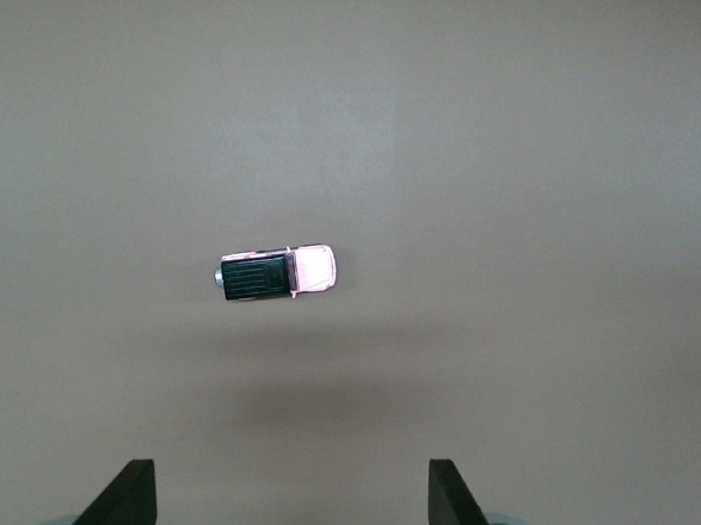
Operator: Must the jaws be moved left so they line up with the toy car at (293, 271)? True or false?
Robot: True
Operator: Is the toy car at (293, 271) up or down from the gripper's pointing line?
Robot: up
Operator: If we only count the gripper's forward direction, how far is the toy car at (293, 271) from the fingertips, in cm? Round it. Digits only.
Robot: 34
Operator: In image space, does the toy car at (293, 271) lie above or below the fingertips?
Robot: Above
